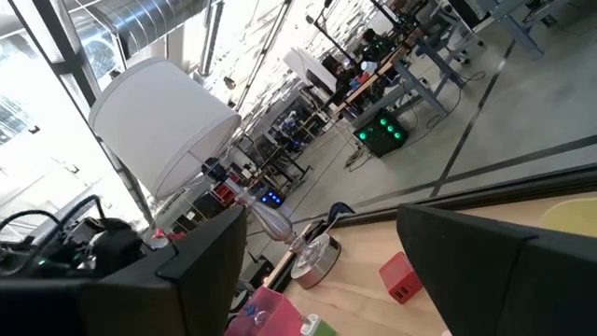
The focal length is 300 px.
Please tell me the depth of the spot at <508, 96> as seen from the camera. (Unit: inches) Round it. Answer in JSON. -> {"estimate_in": 94}
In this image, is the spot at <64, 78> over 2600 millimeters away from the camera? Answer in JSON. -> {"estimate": false}
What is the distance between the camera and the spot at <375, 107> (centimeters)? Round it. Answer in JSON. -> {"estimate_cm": 336}
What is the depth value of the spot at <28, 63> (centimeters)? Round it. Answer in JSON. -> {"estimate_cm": 245}
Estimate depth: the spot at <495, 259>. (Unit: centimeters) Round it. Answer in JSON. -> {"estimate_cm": 6}
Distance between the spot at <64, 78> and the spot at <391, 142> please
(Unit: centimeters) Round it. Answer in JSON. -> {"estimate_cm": 300}
